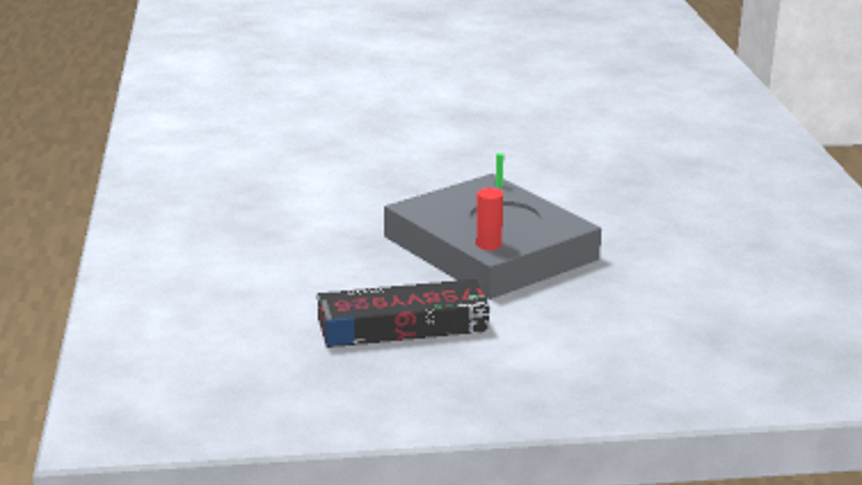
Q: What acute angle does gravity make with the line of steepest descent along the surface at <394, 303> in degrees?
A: 88°
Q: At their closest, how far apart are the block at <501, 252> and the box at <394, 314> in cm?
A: 1.0 centimetres
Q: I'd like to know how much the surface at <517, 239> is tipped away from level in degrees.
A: 4°
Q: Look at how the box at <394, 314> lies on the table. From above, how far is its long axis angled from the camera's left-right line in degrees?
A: 12°
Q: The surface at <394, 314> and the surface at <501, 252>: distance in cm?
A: 8.7 centimetres
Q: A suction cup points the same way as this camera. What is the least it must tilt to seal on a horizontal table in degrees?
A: 64°
